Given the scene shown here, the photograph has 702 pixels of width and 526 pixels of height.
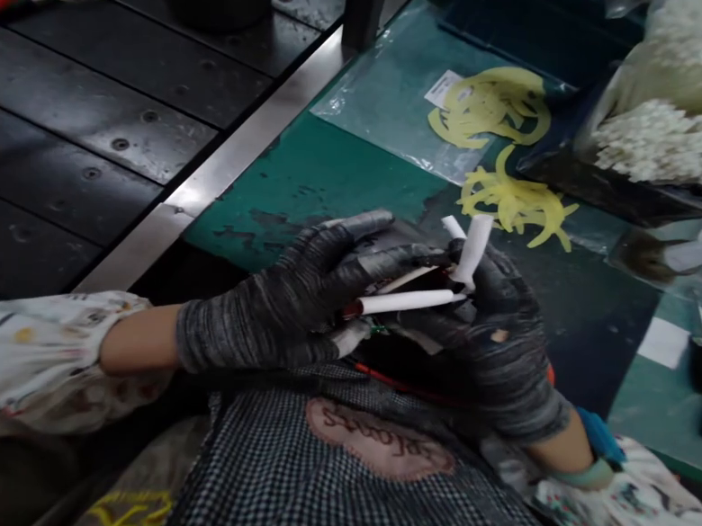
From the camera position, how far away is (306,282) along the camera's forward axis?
17.5 centimetres

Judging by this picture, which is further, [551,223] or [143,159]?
[551,223]

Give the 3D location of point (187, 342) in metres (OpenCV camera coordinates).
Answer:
(-0.096, 0.062, 0.162)

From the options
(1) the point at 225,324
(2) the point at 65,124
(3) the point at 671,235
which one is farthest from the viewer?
(3) the point at 671,235

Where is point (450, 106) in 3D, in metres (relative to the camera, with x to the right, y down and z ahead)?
(0.115, -0.243, 0.328)

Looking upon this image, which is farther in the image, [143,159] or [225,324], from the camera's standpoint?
[143,159]

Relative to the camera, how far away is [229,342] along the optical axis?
0.542 feet

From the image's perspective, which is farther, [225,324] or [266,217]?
[266,217]

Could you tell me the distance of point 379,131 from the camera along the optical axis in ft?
1.022

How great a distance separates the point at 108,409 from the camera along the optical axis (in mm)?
181

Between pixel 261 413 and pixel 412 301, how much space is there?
6.32 inches

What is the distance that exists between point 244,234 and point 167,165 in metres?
0.128

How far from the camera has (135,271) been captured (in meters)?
0.271

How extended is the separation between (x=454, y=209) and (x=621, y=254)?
0.697 feet

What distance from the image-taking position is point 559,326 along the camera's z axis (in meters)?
0.335

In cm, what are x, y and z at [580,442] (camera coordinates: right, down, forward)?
(15.4, 16.1, 21.1)

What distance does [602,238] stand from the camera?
348 mm

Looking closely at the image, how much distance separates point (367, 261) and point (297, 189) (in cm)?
18.5

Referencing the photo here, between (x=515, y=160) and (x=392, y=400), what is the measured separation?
40.7 cm

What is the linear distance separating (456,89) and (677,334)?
460mm

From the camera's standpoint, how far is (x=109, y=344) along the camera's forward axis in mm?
167

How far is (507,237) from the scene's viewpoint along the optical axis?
33.2 centimetres

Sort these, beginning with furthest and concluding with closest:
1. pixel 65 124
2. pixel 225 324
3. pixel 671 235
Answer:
pixel 671 235 > pixel 65 124 > pixel 225 324
